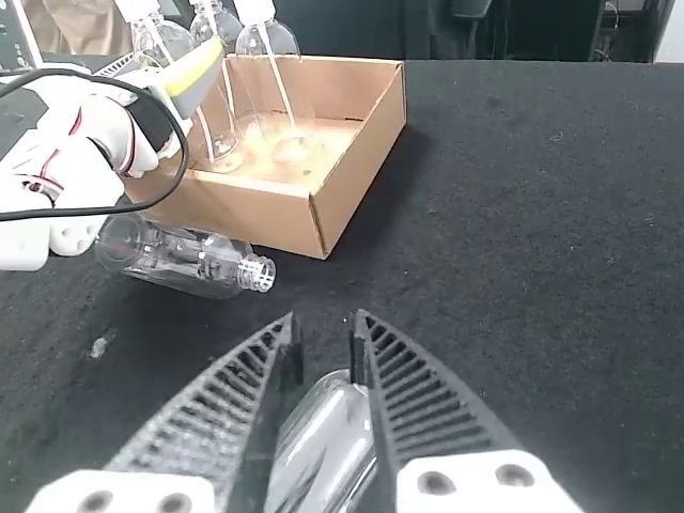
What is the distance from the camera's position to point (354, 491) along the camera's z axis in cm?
18.9

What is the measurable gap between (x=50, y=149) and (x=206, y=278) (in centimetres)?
9.5

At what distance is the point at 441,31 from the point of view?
0.678 meters

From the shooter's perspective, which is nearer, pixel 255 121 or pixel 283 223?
pixel 283 223

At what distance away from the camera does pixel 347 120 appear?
0.367 metres

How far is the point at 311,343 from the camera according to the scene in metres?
0.241

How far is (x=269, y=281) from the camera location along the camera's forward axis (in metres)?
0.263

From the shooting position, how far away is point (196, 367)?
0.242 m

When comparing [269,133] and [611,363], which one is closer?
[611,363]

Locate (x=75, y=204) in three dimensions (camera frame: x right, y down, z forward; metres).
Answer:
(-0.119, -0.023, 0.209)

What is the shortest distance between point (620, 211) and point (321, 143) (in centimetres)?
19.8

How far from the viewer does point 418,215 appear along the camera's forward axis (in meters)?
0.289

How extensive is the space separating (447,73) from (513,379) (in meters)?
0.270

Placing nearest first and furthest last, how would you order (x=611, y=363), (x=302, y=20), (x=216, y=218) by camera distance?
(x=611, y=363) → (x=216, y=218) → (x=302, y=20)

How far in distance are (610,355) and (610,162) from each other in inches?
5.32

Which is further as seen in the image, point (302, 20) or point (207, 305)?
point (302, 20)

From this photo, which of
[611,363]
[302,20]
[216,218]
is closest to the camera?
[611,363]

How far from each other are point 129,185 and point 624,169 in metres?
0.303

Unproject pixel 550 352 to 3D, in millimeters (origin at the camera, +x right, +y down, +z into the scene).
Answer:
(90, 43, 219)

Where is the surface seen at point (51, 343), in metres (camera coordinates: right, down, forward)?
(-0.166, 0.048, 0.268)

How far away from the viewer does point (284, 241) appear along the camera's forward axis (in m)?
0.277

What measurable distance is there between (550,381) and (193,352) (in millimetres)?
172

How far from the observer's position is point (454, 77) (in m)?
0.384
